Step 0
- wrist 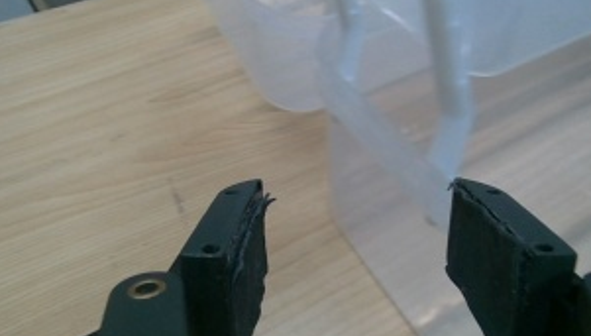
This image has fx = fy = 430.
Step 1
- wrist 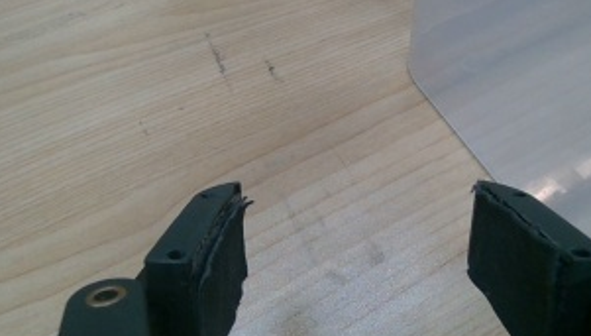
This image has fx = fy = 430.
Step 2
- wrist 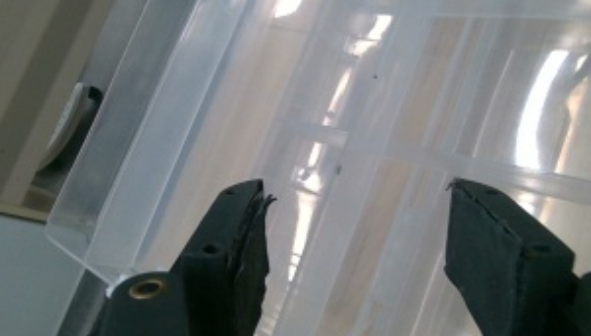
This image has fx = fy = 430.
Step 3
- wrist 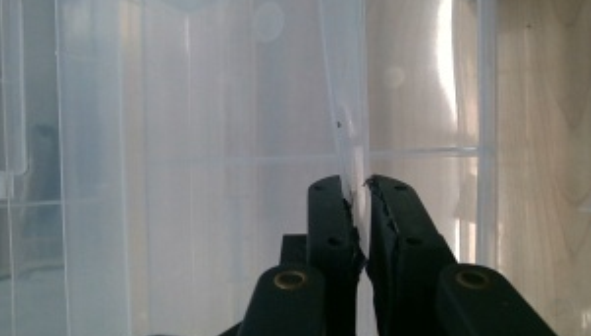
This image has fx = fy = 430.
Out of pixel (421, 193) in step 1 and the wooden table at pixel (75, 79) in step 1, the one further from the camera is the wooden table at pixel (75, 79) in step 1.
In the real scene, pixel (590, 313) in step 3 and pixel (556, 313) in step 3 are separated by 1.7 cm, point to point.
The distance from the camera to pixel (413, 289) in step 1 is 14.4 cm.
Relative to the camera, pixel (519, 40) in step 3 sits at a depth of 24.7 cm.
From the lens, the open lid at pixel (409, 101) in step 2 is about 35.5 cm away.
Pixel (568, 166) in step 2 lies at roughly 27.3 cm from the camera.
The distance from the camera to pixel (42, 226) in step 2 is 127.8 cm.
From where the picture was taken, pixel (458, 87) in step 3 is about 26.3 cm away.
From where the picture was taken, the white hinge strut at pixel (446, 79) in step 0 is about 12.5 cm away.
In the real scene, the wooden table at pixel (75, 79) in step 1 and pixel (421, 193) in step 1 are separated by 17.3 cm, point to point.
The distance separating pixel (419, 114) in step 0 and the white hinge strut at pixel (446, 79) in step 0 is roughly 17.7 cm.
